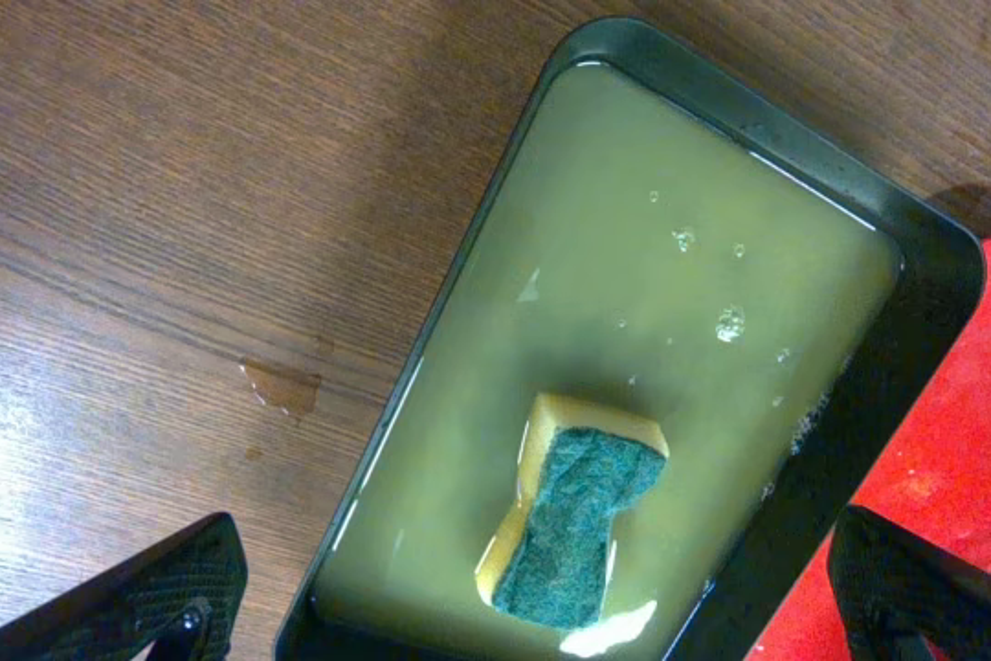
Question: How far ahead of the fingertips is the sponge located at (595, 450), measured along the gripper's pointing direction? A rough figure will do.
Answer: Roughly 12 cm.

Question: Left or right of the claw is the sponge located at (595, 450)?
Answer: That's right.

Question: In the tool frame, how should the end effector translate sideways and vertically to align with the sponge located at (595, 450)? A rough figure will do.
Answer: You'd move 2 cm to the right and 7 cm down.

